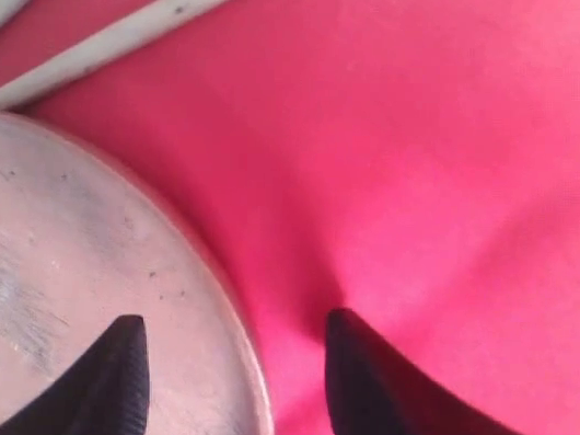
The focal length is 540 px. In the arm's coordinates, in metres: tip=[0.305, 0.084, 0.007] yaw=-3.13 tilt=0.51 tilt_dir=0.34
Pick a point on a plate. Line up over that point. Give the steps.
Plate: at (23, 267)
Where the gripper would land: (256, 322)
Gap right in the picture: about -0.076 m
Gap up in the picture: about -0.011 m, after correcting for the viewing angle (in raw pixels, the point is above the landing spot)
Picture right, in the arm's axes = (cos(yaw), sin(yaw)) = (cos(-3.13), sin(-3.13)) = (-1.000, -0.012)
Picture up, in the arm's axes = (-sin(yaw), cos(yaw)) = (0.012, -1.000)
Move = gap right * picture right + gap up * picture up = -0.076 * (-1.000, -0.012) + (-0.011) * (0.012, -1.000) = (0.076, 0.012) m
Goal = tip + move = (0.305, 0.084) + (0.076, 0.012) = (0.381, 0.096) m
Length of the move = sqrt(0.076^2 + 0.012^2) = 0.077 m
Lined up before the move (within 0.02 m)? 0.077 >= 0.02, so no
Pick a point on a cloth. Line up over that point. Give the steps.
Cloth: at (427, 125)
Where the gripper would land: (256, 322)
Gap right in the picture: about 0.027 m
Gap up in the picture: about 0.052 m
Picture right, in the arm's axes = (cos(yaw), sin(yaw)) = (cos(-3.13), sin(-3.13)) = (-1.000, -0.012)
Picture up, in the arm's axes = (-sin(yaw), cos(yaw)) = (0.012, -1.000)
Move = gap right * picture right + gap up * picture up = 0.027 * (-1.000, -0.012) + 0.052 * (0.012, -1.000) = (-0.026, -0.052) m
Goal = tip + move = (0.305, 0.084) + (-0.026, -0.052) = (0.279, 0.032) m
Length of the move = sqrt((-0.026)^2 + (-0.052)^2) = 0.058 m
Lined up before the move (within 0.02 m)? 0.058 >= 0.02, so no
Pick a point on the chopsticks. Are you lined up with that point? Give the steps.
Chopsticks: at (132, 32)
Where the gripper would land: (256, 322)
Gap right in the picture: about -0.039 m
Gap up in the picture: about 0.060 m
Picture right, in the arm's axes = (cos(yaw), sin(yaw)) = (cos(-3.13), sin(-3.13)) = (-1.000, -0.012)
Picture up, in the arm's axes = (-sin(yaw), cos(yaw)) = (0.012, -1.000)
Move = gap right * picture right + gap up * picture up = -0.039 * (-1.000, -0.012) + 0.060 * (0.012, -1.000) = (0.040, -0.060) m
Goal = tip + move = (0.305, 0.084) + (0.040, -0.060) = (0.345, 0.024) m
Length of the move = sqrt(0.040^2 + (-0.060)^2) = 0.072 m
Lined up (within 0.02 m)? 0.072 >= 0.02, so no
